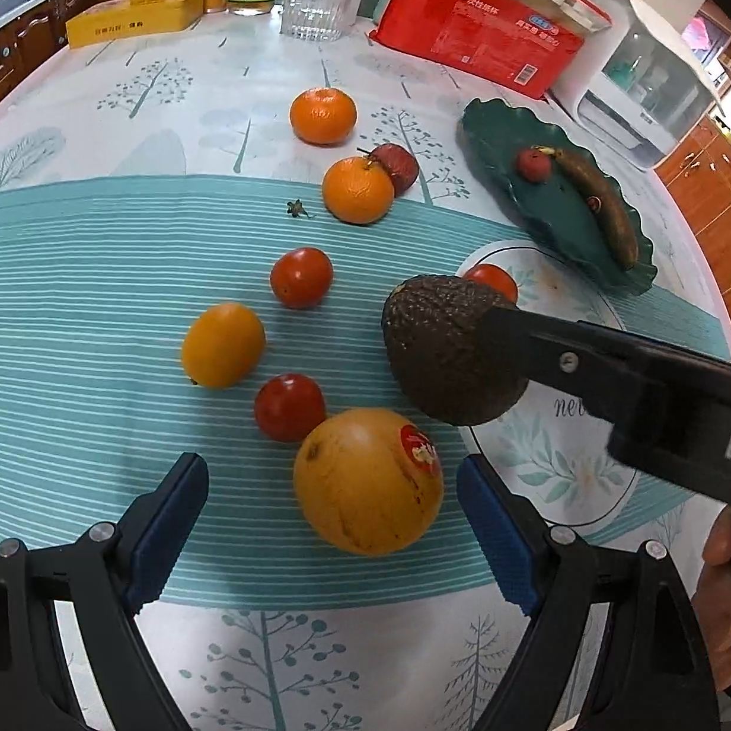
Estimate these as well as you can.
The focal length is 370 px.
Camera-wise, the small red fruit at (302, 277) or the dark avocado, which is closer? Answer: The dark avocado.
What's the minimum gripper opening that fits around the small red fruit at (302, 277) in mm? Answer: 30 mm.
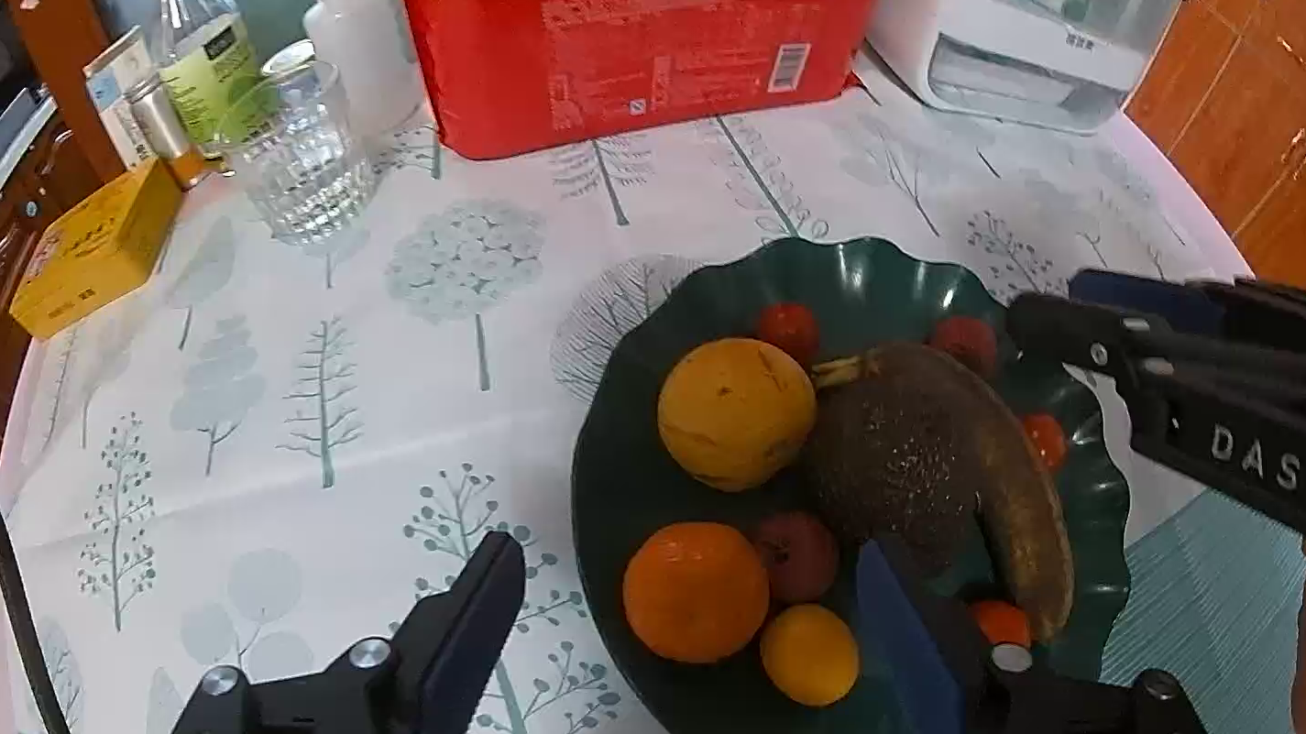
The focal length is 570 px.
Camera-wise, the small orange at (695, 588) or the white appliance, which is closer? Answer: The small orange.
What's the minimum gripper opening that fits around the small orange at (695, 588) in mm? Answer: 45 mm.
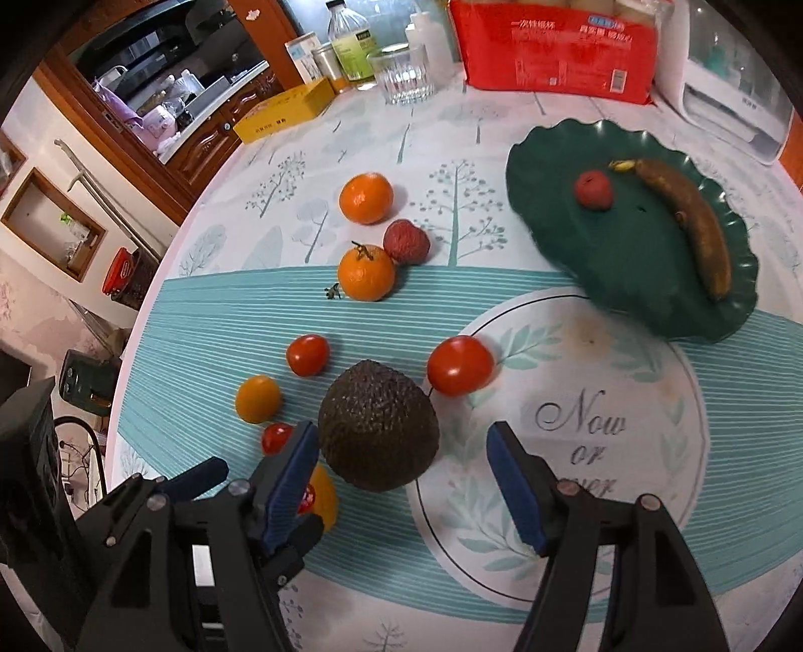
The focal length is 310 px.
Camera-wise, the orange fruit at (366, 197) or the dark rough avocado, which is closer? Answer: The dark rough avocado.
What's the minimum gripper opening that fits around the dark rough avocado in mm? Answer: 60 mm.
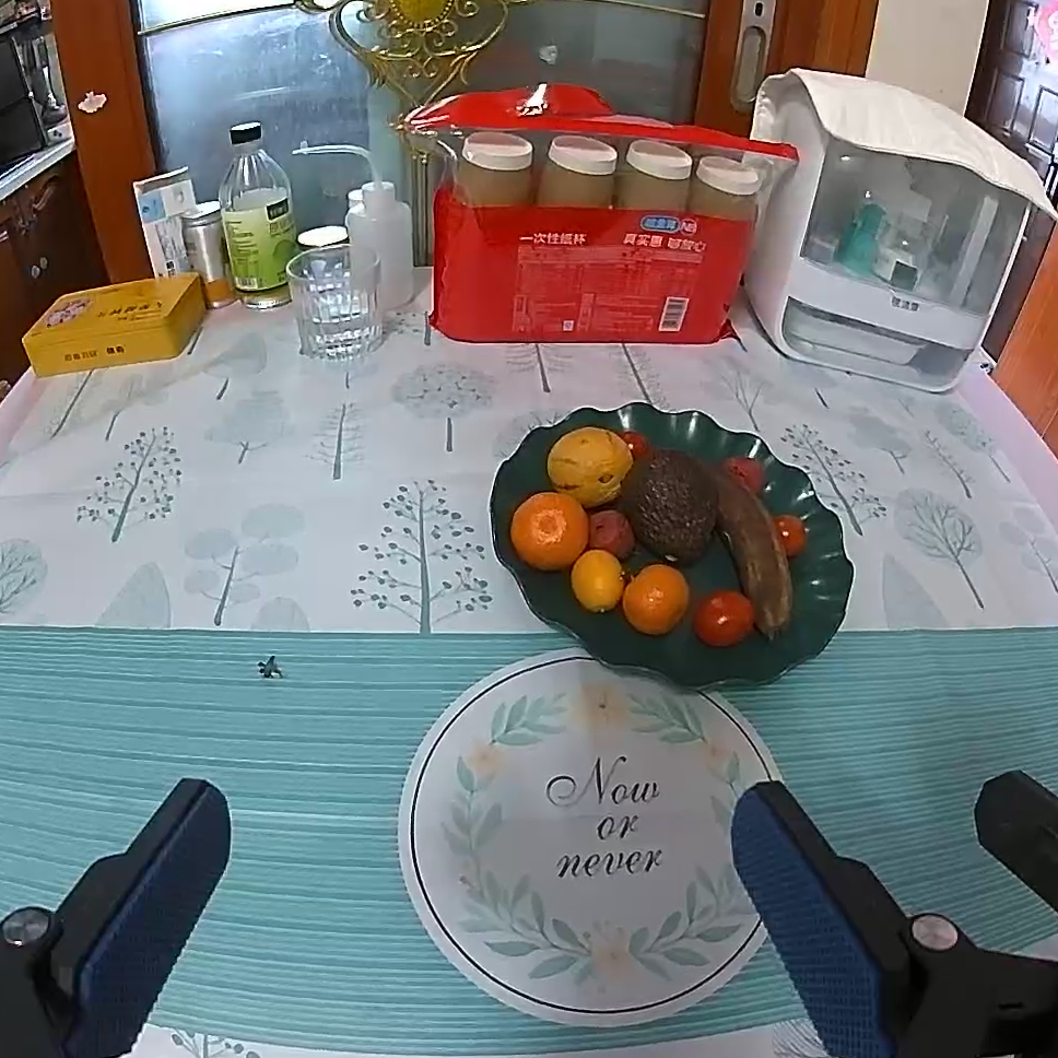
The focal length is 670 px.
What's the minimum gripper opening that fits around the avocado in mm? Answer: 62 mm.
